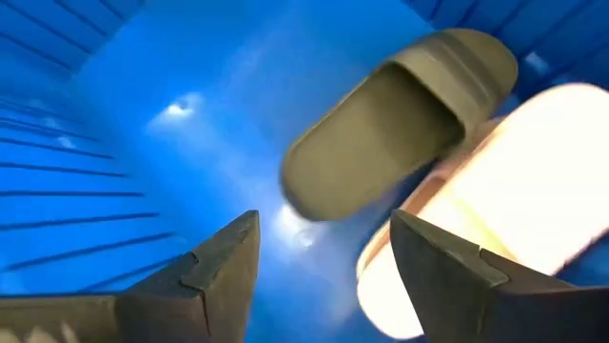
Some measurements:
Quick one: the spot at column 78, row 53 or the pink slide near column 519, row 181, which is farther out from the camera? The spot at column 78, row 53.
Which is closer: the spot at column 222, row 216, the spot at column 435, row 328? The spot at column 435, row 328.
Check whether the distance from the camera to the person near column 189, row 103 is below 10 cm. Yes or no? Not in view.
